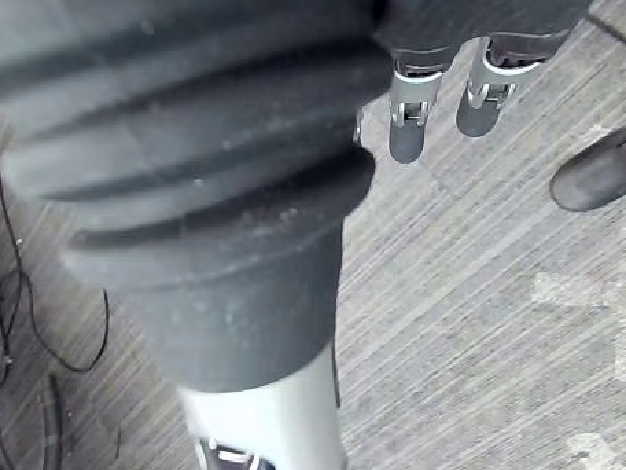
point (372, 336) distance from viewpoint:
27.6in.
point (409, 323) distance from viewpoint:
26.6in.
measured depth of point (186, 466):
34.2in.
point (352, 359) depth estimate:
28.3in.
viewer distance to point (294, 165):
2.1in.
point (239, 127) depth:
1.8in.
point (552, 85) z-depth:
22.5in.
